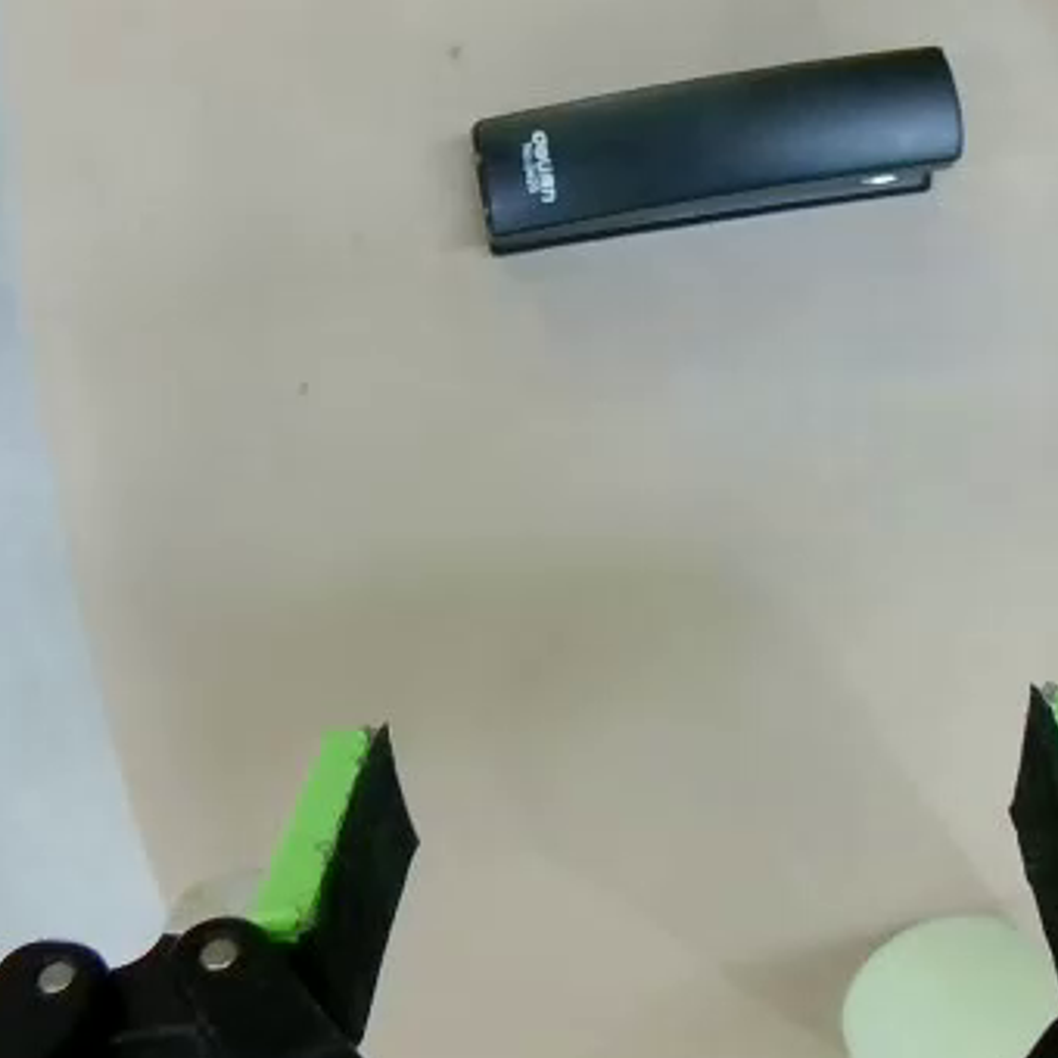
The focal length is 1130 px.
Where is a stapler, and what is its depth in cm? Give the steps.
Position in the image: (711, 147)
Opposite edges: (481, 184), (960, 111)
Apparent size = sqrt((960 - 481)^2 + (184 - 111)^2) = 485 px
Actual size: about 11.2 cm
Depth = focal length * actual size / apparent size = 1130 * 11.2 / 485 = 26.1 cm
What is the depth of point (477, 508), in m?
0.294
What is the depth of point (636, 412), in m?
0.296
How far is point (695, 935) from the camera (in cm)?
30.6
